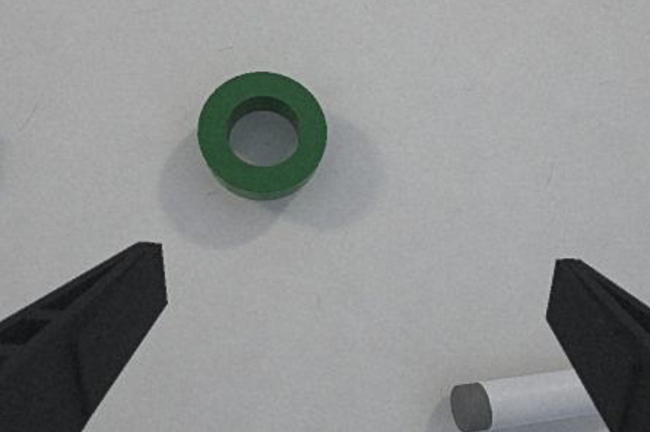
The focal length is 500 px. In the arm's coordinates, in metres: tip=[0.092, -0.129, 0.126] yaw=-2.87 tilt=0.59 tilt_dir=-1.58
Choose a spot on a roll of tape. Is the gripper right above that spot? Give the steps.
Roll of tape: at (250, 101)
Spot straight below the gripper: (310, 285)
Offset right in the image ≈ -0.033 m
Offset up in the image ≈ 0.078 m
Image right, in the arm's axes = (cos(yaw), sin(yaw)) = (cos(-2.87), sin(-2.87)) = (-0.963, -0.268)
Image up, in the arm's axes = (-sin(yaw), cos(yaw)) = (0.268, -0.963)
Move = offset right * image right + offset up * image up = -0.033 * (-0.963, -0.268) + 0.078 * (0.268, -0.963) = (0.053, -0.066) m
New position = tip + move = (0.092, -0.129) + (0.053, -0.066) = (0.145, -0.195) m
Distance to move = sqrt(0.053^2 + (-0.066)^2) = 0.085 m
Lined up (within 0.02 m)? 0.085 >= 0.02, so no
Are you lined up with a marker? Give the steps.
Marker: at (519, 400)
Spot straight below the gripper: (310, 285)
Offset right in the image ≈ 0.090 m
Offset up in the image ≈ -0.044 m
Image right, in the arm's axes = (cos(yaw), sin(yaw)) = (cos(-2.87), sin(-2.87)) = (-0.963, -0.268)
Image up, in the arm's axes = (-sin(yaw), cos(yaw)) = (0.268, -0.963)
Move = offset right * image right + offset up * image up = 0.090 * (-0.963, -0.268) + (-0.044) * (0.268, -0.963) = (-0.098, 0.018) m
New position = tip + move = (0.092, -0.129) + (-0.098, 0.018) = (-0.006, -0.111) m
Distance to move = sqrt((-0.098)^2 + 0.018^2) = 0.100 m
Lined up (within 0.02 m)? 0.100 >= 0.02, so no
